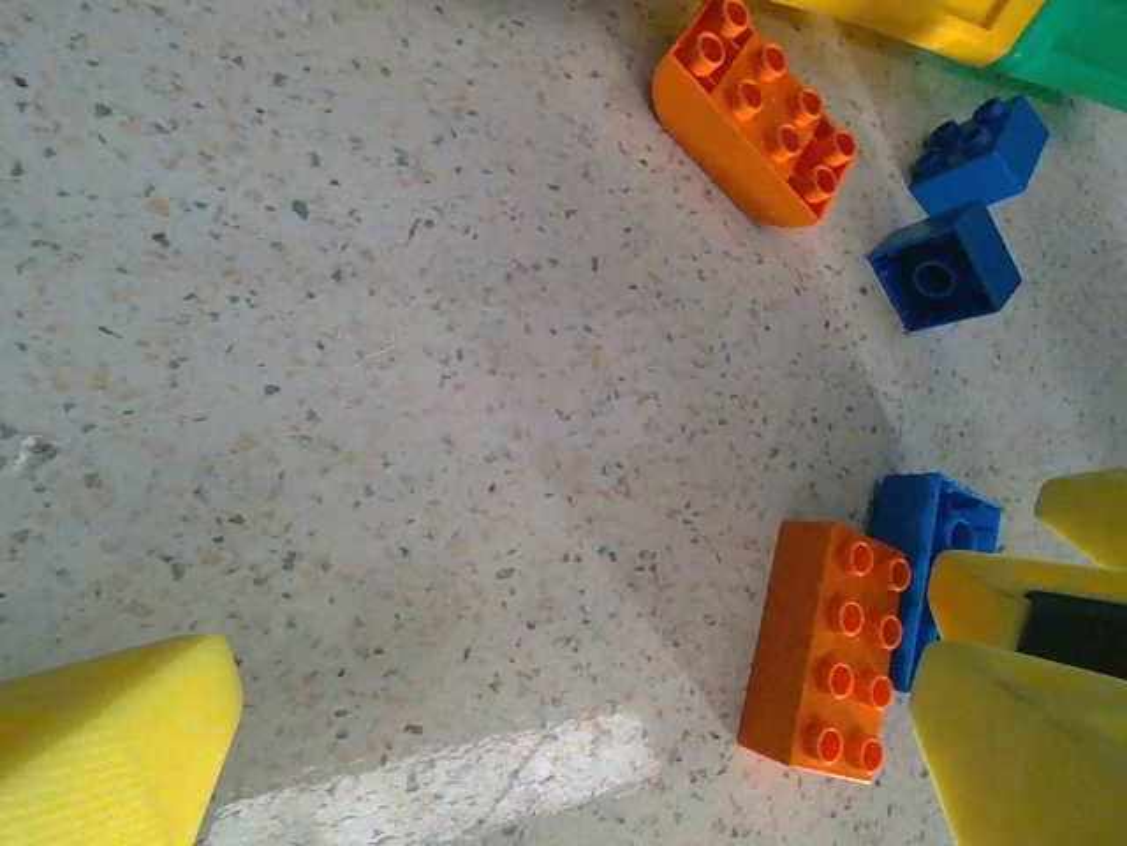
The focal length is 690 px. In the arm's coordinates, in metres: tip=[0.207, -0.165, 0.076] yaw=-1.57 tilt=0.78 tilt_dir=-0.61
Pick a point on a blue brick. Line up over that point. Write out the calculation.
Blue brick: at (979, 159)
Going straight down, the gripper lands at: (425, 614)
Offset right in the picture ~ 0.173 m
Offset up in the picture ~ 0.140 m
Picture right, in the arm's axes = (cos(yaw), sin(yaw)) = (cos(-1.57), sin(-1.57)) = (0.001, -1.000)
Picture up, in the arm's axes = (-sin(yaw), cos(yaw)) = (1.000, 0.001)
Move = offset right * picture right + offset up * picture up = 0.173 * (0.001, -1.000) + 0.140 * (1.000, 0.001) = (0.140, -0.173) m
Target = tip + move = (0.207, -0.165) + (0.140, -0.173) = (0.347, -0.338) m
Distance to move = sqrt(0.140**2 + (-0.173)**2) = 0.223 m
Lined up already (within 0.02 m)? 0.223 >= 0.02, so no
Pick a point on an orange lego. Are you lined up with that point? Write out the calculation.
Orange lego: at (758, 131)
Going straight down, the gripper lands at: (425, 614)
Offset right in the picture ~ 0.081 m
Offset up in the picture ~ 0.126 m
Picture right, in the arm's axes = (cos(yaw), sin(yaw)) = (cos(-1.57), sin(-1.57)) = (0.001, -1.000)
Picture up, in the arm's axes = (-sin(yaw), cos(yaw)) = (1.000, 0.001)
Move = offset right * picture right + offset up * picture up = 0.081 * (0.001, -1.000) + 0.126 * (1.000, 0.001) = (0.126, -0.081) m
Target = tip + move = (0.207, -0.165) + (0.126, -0.081) = (0.333, -0.246) m
Distance to move = sqrt(0.126**2 + (-0.081)**2) = 0.150 m
Lined up (within 0.02 m)? 0.150 >= 0.02, so no
